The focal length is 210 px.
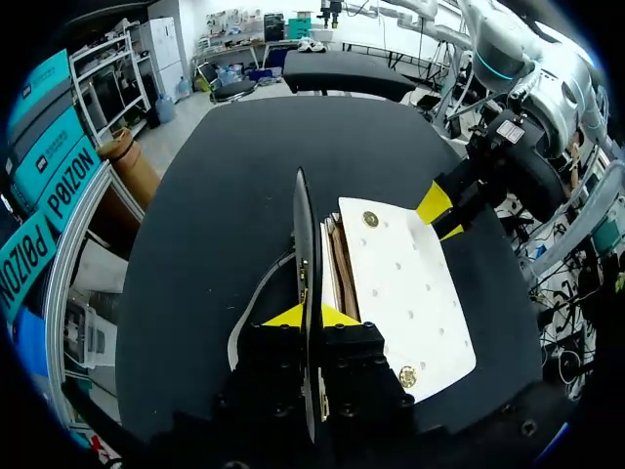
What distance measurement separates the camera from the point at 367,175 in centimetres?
33.8

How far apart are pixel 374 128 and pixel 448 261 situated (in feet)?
1.154

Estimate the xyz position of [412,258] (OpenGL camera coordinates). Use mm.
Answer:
(107, -28, -201)

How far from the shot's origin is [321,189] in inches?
12.49

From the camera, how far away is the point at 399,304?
5.83 inches

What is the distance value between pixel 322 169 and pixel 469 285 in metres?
0.300

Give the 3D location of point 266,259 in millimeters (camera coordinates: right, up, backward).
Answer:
(-57, -33, -250)

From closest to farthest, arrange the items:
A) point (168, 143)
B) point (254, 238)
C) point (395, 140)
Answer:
point (254, 238) < point (395, 140) < point (168, 143)

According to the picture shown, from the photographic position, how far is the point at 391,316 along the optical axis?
0.141 metres

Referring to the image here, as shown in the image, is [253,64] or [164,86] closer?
[164,86]

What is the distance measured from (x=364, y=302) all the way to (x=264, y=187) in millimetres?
243

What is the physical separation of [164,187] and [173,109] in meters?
3.365

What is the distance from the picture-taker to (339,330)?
3.19 inches

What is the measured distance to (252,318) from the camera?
209 millimetres

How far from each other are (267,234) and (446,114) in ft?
7.173

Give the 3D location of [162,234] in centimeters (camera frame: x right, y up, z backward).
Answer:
(-23.8, -0.4, -26.7)

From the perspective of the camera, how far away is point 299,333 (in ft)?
0.279

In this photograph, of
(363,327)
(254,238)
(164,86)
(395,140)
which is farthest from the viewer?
(164,86)

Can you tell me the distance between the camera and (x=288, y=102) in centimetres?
52.5

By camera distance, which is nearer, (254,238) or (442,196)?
(442,196)

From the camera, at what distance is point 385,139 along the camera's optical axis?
41.1cm

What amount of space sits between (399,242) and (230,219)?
0.226 meters

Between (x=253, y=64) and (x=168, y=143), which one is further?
(x=253, y=64)
